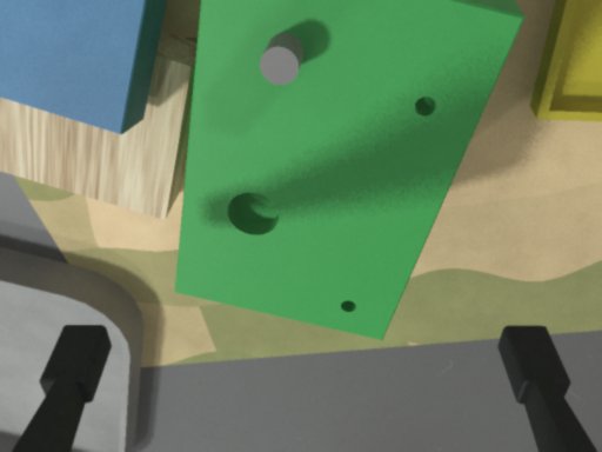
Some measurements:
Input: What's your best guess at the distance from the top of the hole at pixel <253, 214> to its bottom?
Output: 0.6 centimeters
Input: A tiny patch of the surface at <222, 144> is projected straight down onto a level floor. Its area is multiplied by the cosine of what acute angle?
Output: 0°
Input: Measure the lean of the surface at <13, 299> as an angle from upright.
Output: 90°
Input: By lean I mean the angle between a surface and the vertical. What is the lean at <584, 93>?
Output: 90°
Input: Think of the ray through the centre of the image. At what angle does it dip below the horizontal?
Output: 53°
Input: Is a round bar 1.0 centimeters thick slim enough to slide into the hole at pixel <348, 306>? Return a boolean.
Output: False
